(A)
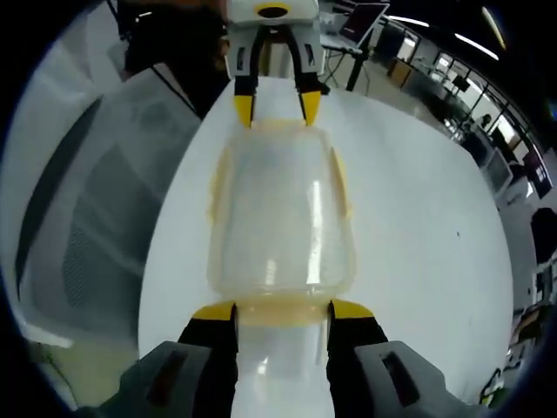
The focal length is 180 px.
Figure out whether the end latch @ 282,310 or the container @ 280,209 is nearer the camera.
The end latch.
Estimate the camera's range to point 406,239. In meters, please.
Approx. 0.253 m.
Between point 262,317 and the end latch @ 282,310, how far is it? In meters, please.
Approx. 0.014 m.
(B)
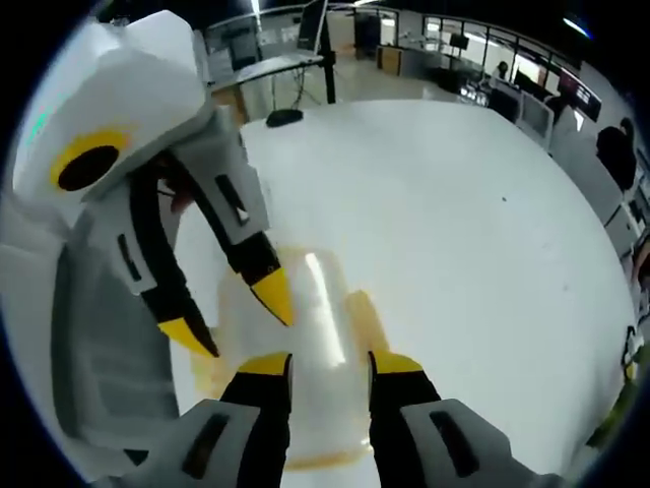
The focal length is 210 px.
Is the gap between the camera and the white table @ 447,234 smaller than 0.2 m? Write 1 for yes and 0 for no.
0
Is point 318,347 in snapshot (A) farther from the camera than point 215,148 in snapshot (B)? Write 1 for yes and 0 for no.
1
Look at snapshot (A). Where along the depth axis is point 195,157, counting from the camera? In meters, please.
Approx. 0.279 m.
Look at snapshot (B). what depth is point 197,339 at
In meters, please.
Approx. 0.107 m.
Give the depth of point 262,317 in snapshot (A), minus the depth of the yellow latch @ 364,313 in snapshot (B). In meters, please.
-0.115 m.
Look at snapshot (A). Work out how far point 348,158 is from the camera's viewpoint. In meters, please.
Approx. 0.317 m.
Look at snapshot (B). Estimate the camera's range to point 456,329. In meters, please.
Approx. 0.199 m.
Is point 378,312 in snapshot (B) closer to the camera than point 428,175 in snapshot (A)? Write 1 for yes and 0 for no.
1
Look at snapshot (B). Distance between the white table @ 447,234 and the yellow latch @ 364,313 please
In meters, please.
Approx. 0.163 m.
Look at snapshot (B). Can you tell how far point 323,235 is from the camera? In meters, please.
Approx. 0.279 m.
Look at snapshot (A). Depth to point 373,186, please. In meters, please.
Approx. 0.293 m.
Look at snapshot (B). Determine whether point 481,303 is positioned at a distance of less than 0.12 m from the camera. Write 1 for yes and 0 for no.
0
